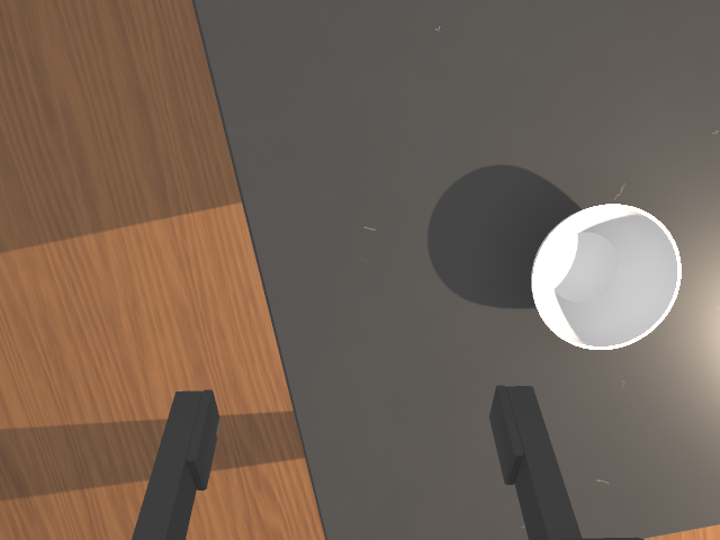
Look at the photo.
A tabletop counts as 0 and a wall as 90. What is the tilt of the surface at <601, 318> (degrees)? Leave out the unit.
58
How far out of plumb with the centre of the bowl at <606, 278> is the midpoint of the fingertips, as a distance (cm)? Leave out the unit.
14
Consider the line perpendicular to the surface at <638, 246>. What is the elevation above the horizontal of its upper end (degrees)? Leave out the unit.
32
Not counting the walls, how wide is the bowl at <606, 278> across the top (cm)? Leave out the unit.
8
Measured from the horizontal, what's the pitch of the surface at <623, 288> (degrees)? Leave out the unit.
54
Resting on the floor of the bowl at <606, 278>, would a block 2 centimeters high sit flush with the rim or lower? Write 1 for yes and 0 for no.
1
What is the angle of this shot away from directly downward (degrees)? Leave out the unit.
11
